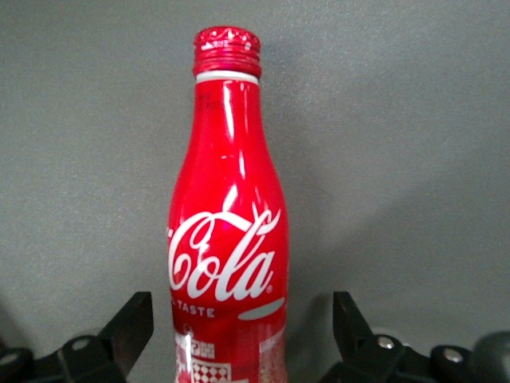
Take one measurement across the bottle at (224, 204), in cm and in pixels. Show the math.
True size ≈ 4.6 cm
Opposite edges: (170, 204), (284, 204)
Size in pixels = 284 - 170 = 114 px
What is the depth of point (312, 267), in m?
0.161
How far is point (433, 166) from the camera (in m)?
0.155
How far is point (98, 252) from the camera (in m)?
0.163
